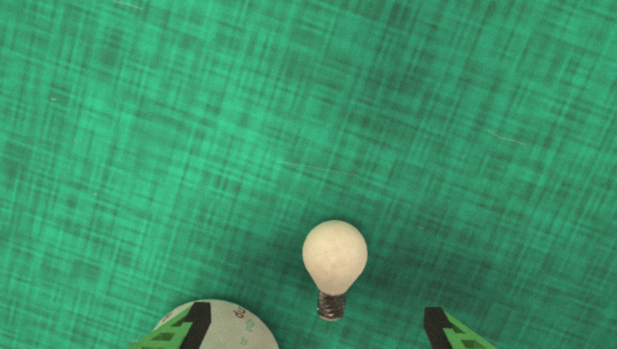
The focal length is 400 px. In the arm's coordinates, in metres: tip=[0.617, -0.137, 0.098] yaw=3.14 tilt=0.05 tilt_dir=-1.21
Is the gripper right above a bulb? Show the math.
Bulb: at (334, 264)
Spot straight below the gripper: (318, 276)
Gap right in the image ≈ 0.007 m
Gap up in the image ≈ 0.008 m
Image right, in the arm's axes = (cos(yaw), sin(yaw)) = (cos(3.14), sin(3.14)) = (-1.000, 0.002)
Image up, in the arm's axes = (-sin(yaw), cos(yaw)) = (-0.002, -1.000)
Move = gap right × image right + gap up × image up = 0.007 × (-1.000, 0.002) + 0.008 × (-0.002, -1.000) = (-0.007, -0.008) m
Goal = tip + move = (0.617, -0.137) + (-0.007, -0.008) = (0.610, -0.145) m
Length of the move = √((-0.007)² + (-0.008)²) = 0.011 m
Lined up (within 0.02 m)? 0.011 < 0.02, so yes
